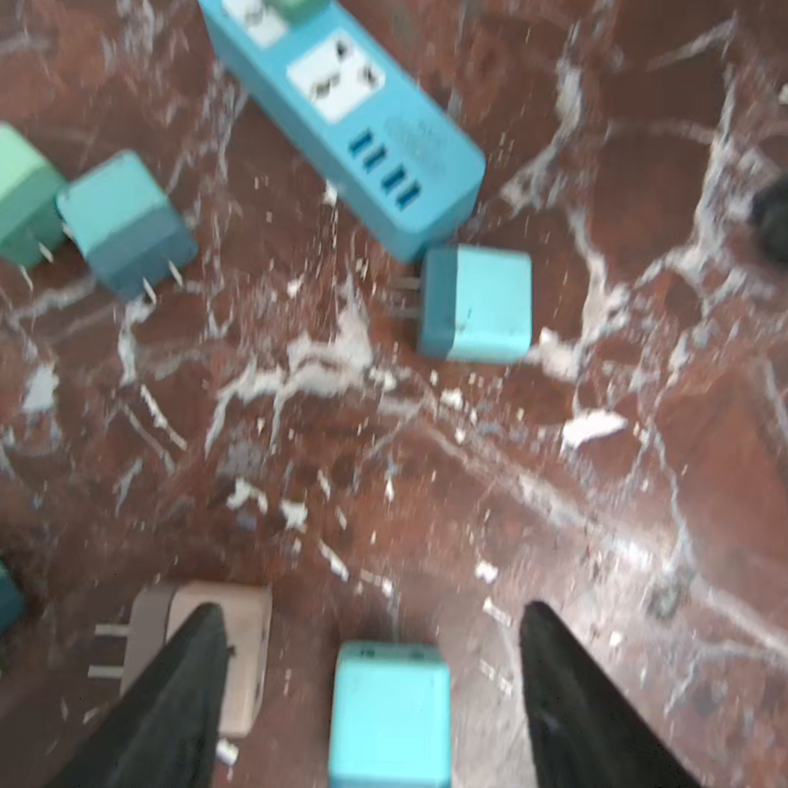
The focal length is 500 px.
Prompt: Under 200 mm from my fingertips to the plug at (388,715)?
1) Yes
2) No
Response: 1) Yes

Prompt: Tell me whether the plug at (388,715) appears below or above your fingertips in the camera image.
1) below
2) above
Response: 1) below

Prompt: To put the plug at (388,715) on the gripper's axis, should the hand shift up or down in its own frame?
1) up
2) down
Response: 2) down

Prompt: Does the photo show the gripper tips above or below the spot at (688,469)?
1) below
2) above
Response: 1) below

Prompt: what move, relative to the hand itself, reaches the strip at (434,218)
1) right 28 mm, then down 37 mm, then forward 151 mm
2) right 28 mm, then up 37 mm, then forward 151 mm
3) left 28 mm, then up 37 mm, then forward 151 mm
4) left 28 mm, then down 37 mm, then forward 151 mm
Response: 2) right 28 mm, then up 37 mm, then forward 151 mm

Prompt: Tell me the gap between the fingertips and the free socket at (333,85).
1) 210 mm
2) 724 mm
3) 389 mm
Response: 1) 210 mm

